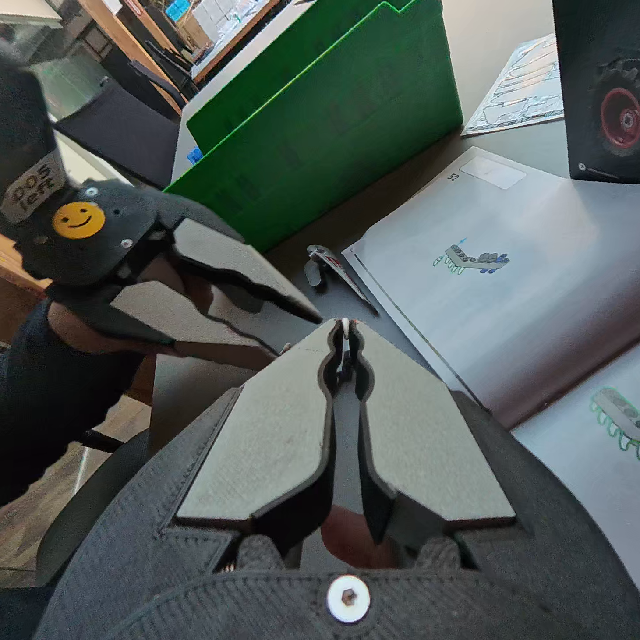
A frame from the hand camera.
(1) what is distance of point [439, 360] to the camera
Solution: It's about 6.4 inches away.
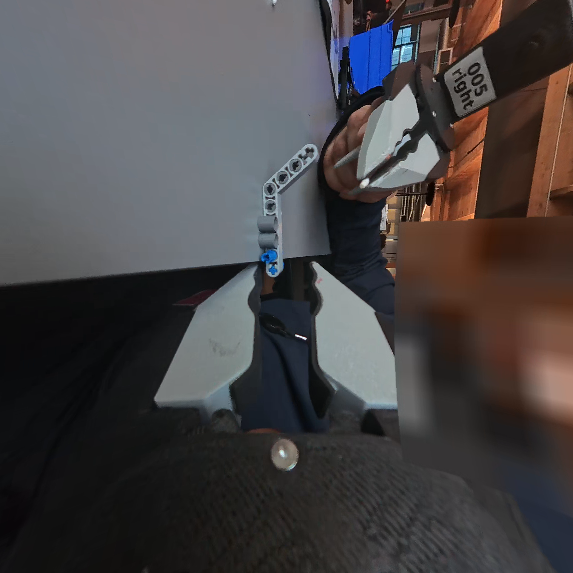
(2) what is distance of point [307, 205] to the camera
Solution: It's about 9.2 inches away.
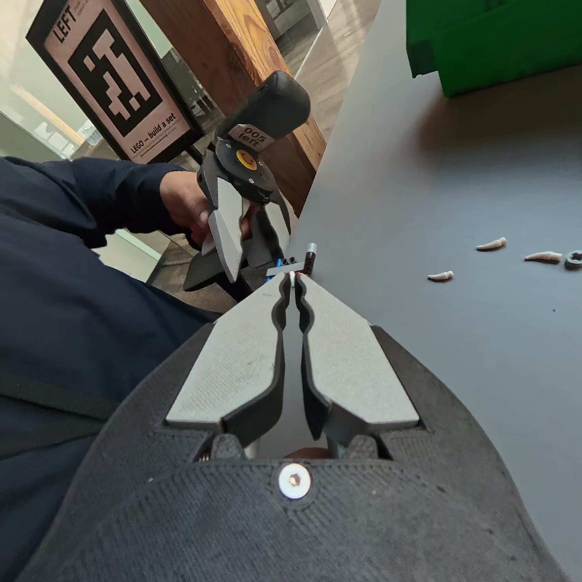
(3) what is distance of point [73, 322] to the camera
Solution: It's about 9.5 inches away.
